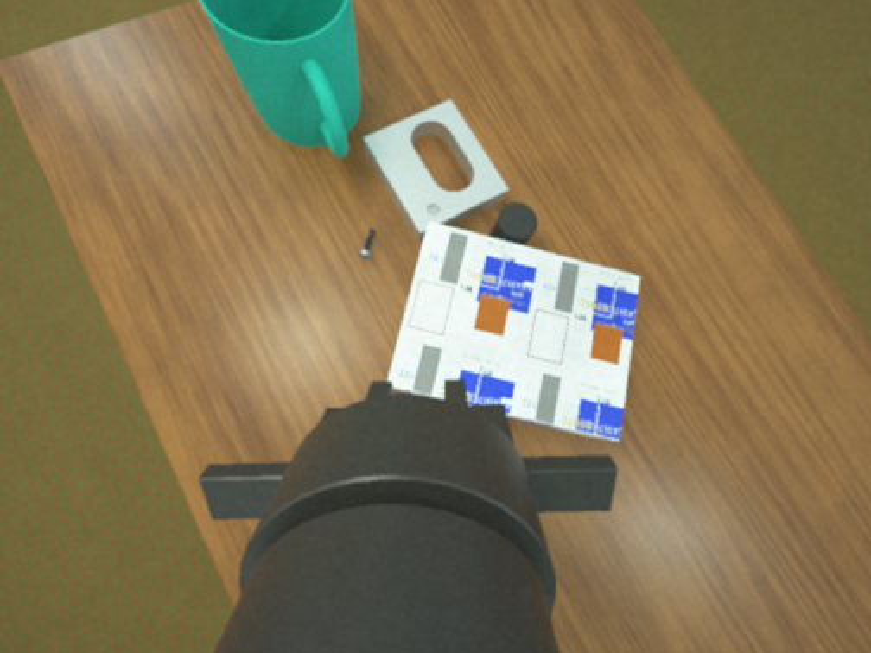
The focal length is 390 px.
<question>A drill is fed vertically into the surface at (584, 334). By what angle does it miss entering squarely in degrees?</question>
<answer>0 deg</answer>
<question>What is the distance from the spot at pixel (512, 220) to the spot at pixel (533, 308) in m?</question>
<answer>0.063 meters</answer>
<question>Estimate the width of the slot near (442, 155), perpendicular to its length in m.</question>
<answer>0.033 meters</answer>
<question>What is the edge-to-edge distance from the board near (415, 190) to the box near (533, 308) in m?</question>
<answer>0.005 meters</answer>
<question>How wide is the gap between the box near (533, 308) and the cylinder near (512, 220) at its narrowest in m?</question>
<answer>0.004 meters</answer>
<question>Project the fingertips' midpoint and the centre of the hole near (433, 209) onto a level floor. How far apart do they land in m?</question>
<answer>0.139 meters</answer>
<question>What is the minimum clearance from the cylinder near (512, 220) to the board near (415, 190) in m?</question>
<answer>0.019 meters</answer>
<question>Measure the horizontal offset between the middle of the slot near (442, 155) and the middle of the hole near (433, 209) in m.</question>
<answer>0.046 meters</answer>
